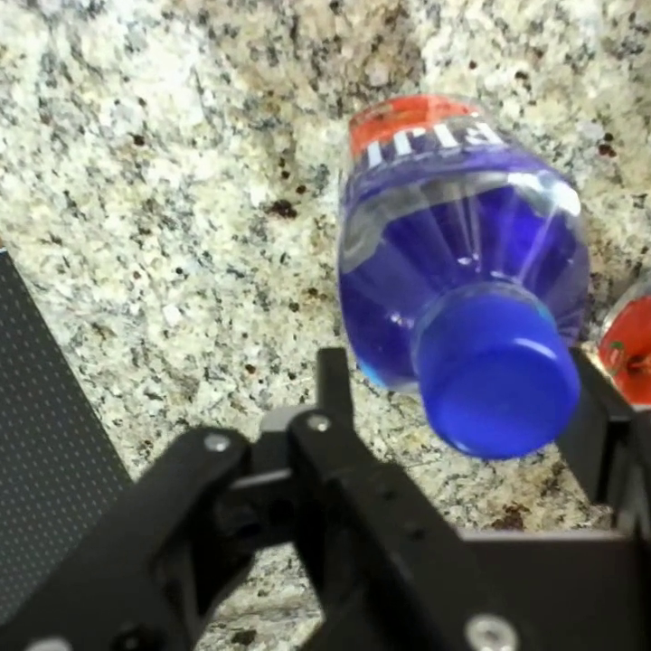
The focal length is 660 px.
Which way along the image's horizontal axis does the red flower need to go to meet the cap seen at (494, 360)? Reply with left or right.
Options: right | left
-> left
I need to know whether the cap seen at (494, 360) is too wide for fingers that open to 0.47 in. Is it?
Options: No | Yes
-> Yes
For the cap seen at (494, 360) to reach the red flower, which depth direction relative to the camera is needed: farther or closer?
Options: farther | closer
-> farther
